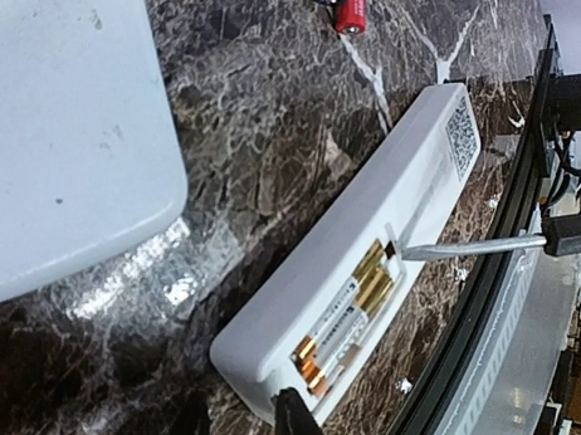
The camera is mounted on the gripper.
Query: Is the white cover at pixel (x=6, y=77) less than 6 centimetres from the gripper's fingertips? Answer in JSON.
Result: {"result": false}
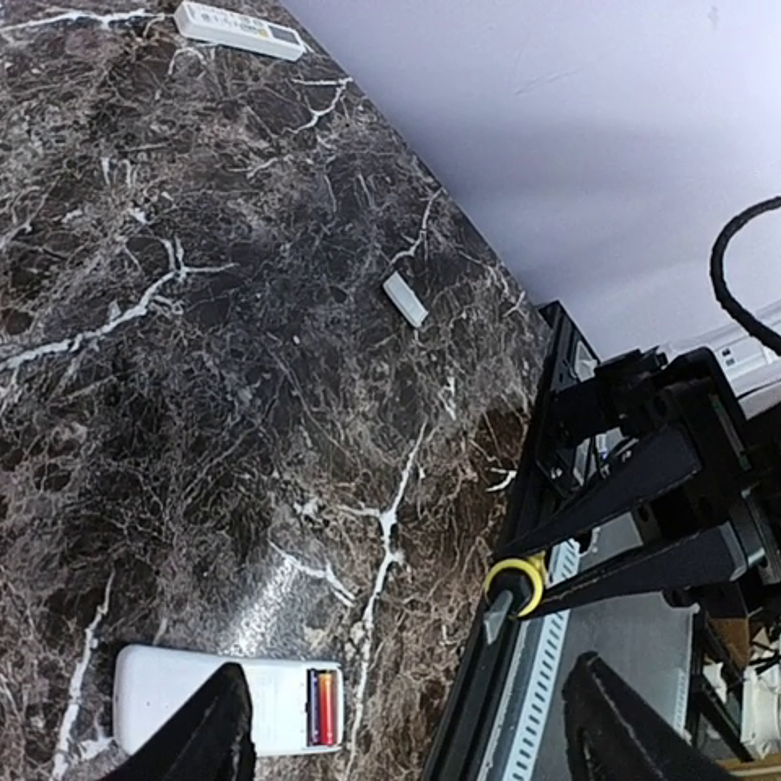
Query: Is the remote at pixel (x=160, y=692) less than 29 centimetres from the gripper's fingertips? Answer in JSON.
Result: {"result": true}
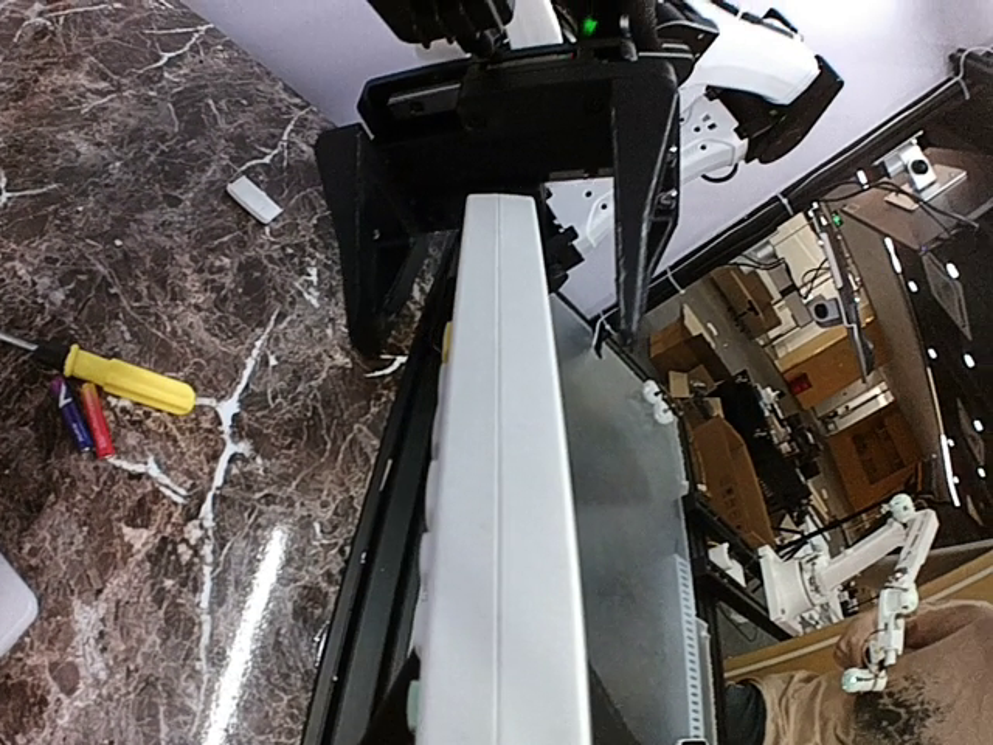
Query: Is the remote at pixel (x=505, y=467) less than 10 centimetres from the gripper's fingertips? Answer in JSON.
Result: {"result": true}
